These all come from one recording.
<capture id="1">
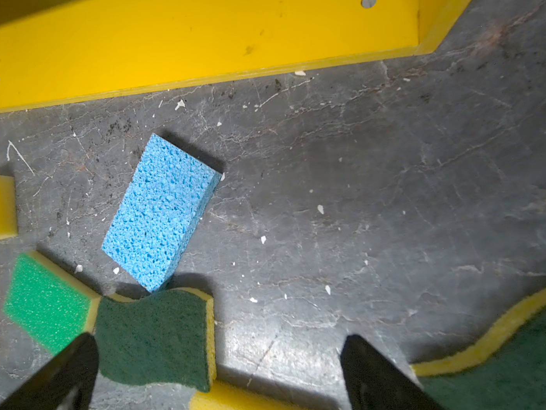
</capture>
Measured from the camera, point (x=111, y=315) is 217 millimeters away.
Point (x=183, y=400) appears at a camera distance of 228 millimeters.
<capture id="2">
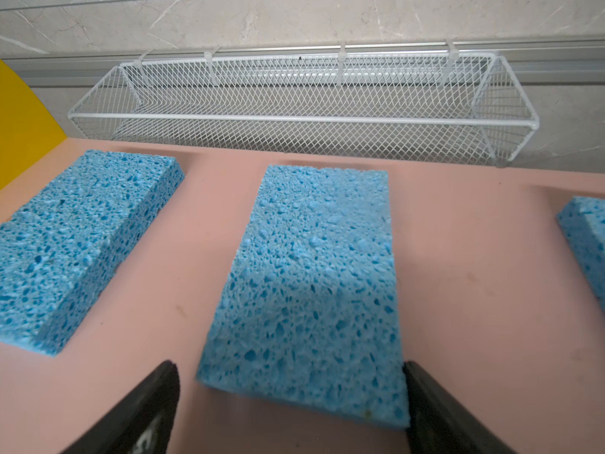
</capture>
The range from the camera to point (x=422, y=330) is 113 millimeters.
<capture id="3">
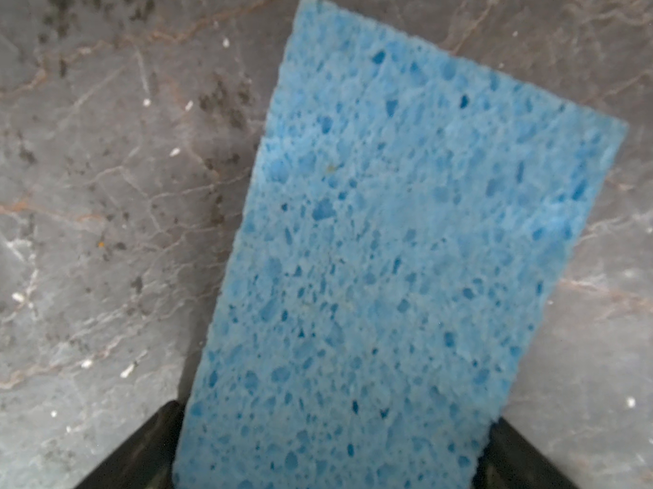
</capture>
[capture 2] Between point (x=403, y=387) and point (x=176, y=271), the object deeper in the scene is point (x=176, y=271).
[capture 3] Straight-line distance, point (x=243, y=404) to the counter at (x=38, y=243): 71 millimeters.
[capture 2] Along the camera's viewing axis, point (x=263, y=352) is 93 millimeters out.
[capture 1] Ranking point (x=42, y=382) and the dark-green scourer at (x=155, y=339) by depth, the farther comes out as the dark-green scourer at (x=155, y=339).
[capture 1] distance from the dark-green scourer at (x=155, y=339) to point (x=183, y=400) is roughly 64 millimeters
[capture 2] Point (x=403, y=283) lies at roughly 127 millimeters from the camera.
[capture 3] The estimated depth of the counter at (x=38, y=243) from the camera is 90 millimeters.
